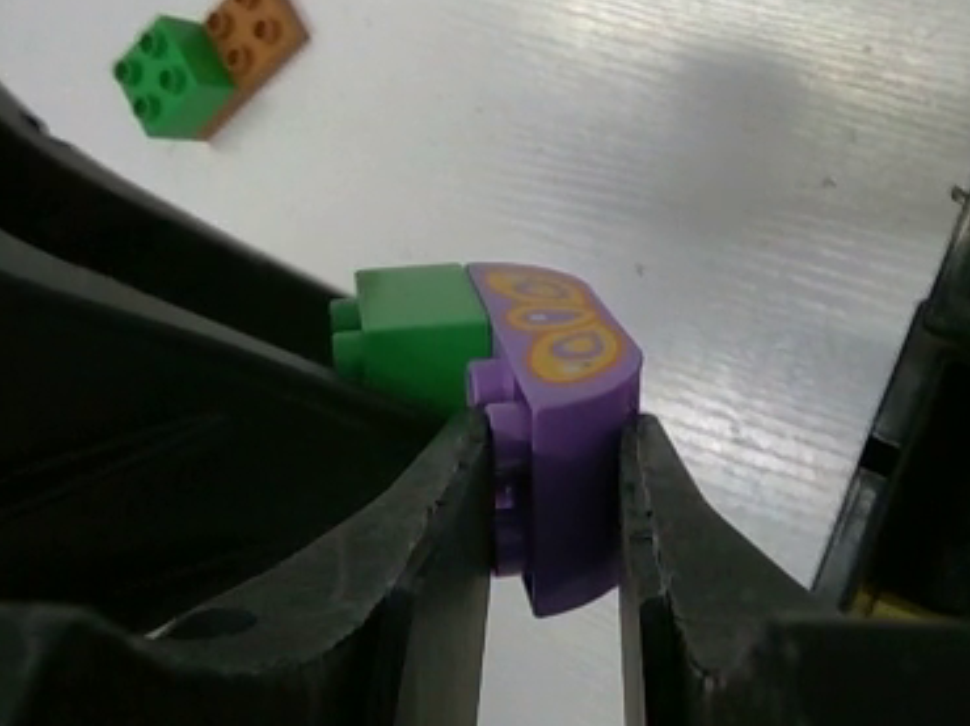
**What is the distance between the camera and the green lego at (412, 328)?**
As far as I can tell, the green lego at (412, 328) is 6.1 inches from the camera.

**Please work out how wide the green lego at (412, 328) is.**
The green lego at (412, 328) is approximately 0.9 inches in width.

